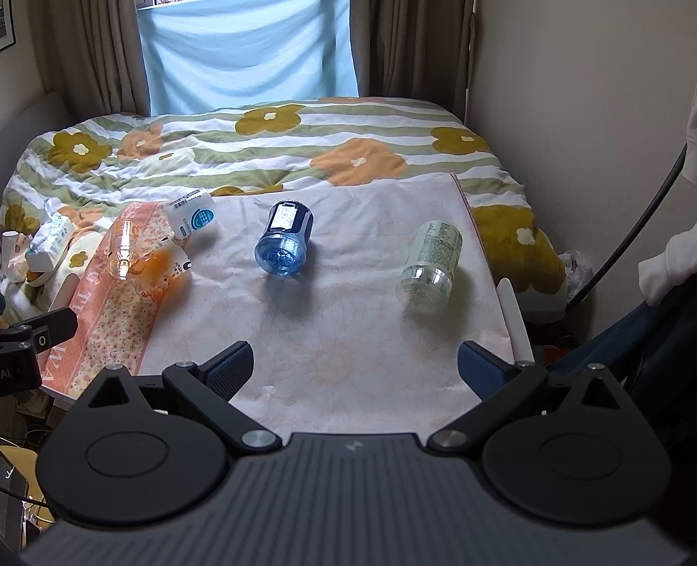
<question>Can you confirm whether the blue cup seen at (285, 244) is narrower than 0.024 m?</question>
<answer>No.</answer>
<question>The pale cloth seen at (340, 362): which way does the white-labelled cup seen at (194, 216) have to move to get there, right or left?</question>
<answer>right</answer>
<question>Which direction must the orange-tinted cup seen at (168, 266) be moved, horizontally, to be centred in the photograph?</question>
<answer>right</answer>
